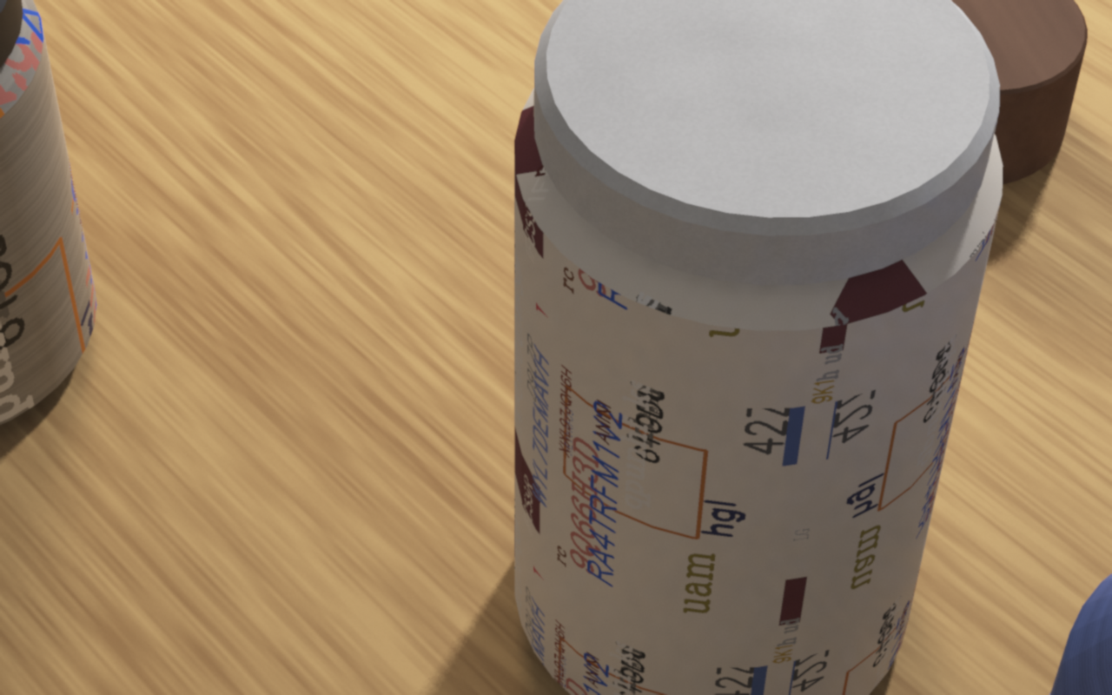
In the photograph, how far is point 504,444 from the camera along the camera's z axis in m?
0.509

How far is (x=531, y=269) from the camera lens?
38.5 cm

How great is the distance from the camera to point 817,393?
370 millimetres

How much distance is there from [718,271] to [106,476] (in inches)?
7.82

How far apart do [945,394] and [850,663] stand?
0.228ft

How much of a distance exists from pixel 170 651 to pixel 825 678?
13.8cm

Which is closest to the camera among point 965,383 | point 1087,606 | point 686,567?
point 1087,606

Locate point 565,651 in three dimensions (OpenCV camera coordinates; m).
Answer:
(0.002, 0.061, 0.448)

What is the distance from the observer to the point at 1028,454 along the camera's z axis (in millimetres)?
509

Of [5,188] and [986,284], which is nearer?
[5,188]

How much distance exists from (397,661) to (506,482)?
5.3 cm

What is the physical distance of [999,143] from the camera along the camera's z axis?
55.8cm

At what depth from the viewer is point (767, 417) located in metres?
0.373

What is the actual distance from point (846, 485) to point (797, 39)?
7.8 centimetres

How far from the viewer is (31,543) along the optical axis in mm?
488

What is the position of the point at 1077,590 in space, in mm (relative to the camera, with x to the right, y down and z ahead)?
(113, 53, 484)

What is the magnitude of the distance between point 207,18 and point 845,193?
303 mm

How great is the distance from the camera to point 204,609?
0.477 meters

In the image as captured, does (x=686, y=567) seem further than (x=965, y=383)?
No

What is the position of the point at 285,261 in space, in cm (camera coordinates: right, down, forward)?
(-6.6, -2.1, 54.8)

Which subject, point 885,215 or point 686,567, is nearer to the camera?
point 885,215

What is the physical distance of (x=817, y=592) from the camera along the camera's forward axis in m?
0.414

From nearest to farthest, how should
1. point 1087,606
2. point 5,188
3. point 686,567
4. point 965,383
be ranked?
point 1087,606 < point 686,567 < point 5,188 < point 965,383
